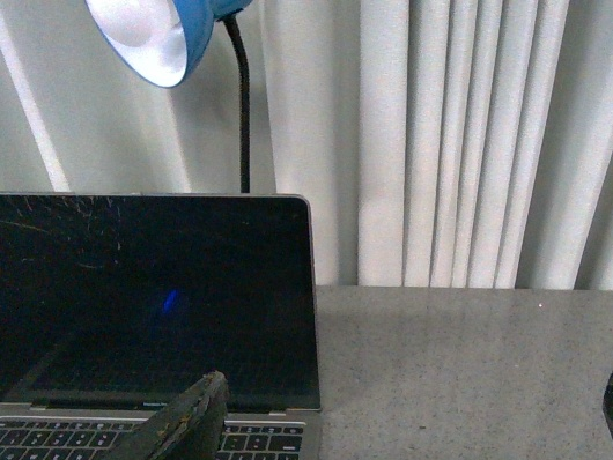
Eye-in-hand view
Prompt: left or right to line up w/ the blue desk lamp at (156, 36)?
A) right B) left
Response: B

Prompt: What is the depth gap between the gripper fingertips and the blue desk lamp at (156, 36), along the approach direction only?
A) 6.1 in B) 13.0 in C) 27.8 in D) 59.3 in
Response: B

